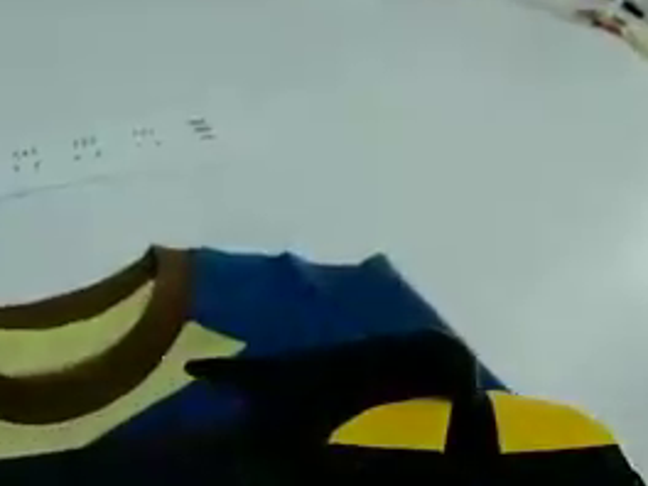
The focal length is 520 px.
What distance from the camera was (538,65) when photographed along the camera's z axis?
63.3 cm

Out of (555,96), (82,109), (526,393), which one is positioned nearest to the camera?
(526,393)

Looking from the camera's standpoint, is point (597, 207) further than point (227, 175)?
Yes

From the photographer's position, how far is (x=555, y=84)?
0.587 m

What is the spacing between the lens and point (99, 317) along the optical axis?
21.8cm

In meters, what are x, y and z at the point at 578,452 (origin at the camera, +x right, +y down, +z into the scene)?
(0.039, 0.036, 0.074)

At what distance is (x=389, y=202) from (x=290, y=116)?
112 mm

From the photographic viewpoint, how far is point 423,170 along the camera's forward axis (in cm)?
36.8

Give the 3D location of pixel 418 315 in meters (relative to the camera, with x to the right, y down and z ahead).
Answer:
(0.046, 0.036, 0.256)

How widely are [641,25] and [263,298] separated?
1.475 m

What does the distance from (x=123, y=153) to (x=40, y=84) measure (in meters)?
0.116

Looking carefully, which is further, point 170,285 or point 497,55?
point 497,55

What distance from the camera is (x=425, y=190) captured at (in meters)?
0.349

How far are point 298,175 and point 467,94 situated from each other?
25.2 cm

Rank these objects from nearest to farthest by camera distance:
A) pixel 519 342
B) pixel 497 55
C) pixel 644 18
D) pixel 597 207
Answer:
1. pixel 519 342
2. pixel 597 207
3. pixel 497 55
4. pixel 644 18

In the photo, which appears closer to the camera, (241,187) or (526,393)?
(526,393)

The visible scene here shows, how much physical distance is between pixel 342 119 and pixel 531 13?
0.720 metres

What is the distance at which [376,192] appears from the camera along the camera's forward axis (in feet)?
1.104

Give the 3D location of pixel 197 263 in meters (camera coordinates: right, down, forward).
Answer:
(-0.063, 0.011, 0.253)

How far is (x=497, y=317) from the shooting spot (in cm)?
27.0

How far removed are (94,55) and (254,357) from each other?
0.311m

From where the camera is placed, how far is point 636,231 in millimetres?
359

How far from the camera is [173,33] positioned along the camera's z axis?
45.8 centimetres
